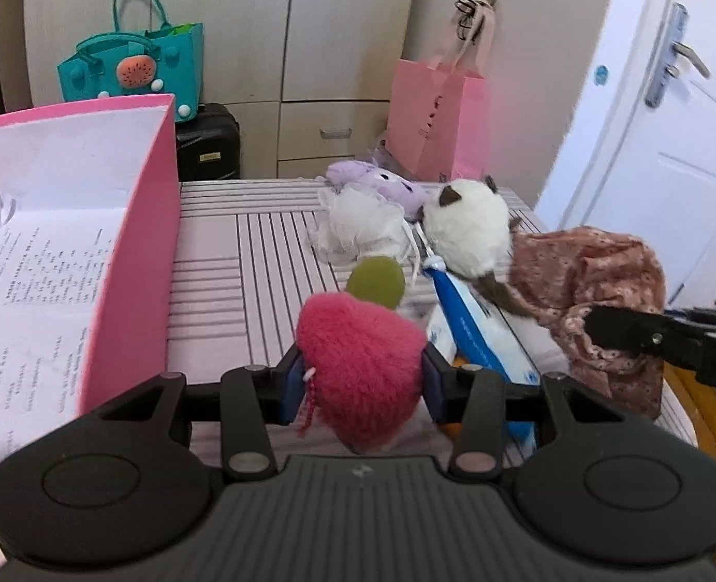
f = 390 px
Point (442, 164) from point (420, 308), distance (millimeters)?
561 mm.

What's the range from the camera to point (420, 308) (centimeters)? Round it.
29 cm.

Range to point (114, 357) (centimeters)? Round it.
12 cm.

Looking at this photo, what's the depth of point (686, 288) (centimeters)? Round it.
106 cm.

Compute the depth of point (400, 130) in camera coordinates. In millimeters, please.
892 mm.

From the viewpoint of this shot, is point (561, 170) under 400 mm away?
No.

